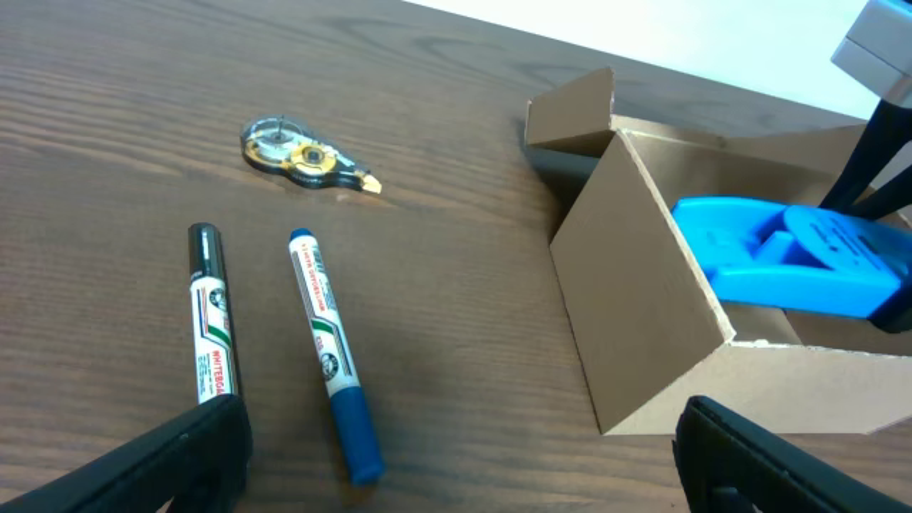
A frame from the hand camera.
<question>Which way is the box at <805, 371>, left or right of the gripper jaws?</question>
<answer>right</answer>
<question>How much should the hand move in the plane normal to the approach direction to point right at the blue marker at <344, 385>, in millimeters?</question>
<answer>left 51 millimeters / down 71 millimeters</answer>
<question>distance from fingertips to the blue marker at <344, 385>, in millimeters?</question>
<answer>126 millimeters</answer>
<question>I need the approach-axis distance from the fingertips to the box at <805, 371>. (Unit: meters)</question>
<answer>0.085 meters</answer>
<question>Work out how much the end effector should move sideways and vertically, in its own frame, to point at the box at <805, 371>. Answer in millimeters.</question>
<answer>right 149 millimeters / down 58 millimeters</answer>
